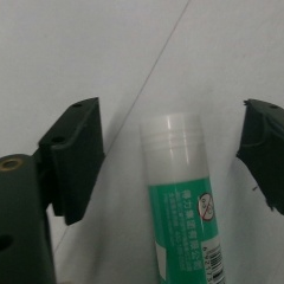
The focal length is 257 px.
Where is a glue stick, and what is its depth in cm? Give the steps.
Pixel: (182, 195)
Edges: (150, 205), (212, 196)
Size in the image = sqrt((212 - 150)^2 + (205 - 196)^2) = 63 px
Physical size: about 2.3 cm
Distance from the camera = focal length * physical size / size in the image = 257 * 2.3 / 63 = 9.4 cm
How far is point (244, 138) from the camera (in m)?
0.108
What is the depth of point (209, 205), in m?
0.094
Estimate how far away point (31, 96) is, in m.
0.119
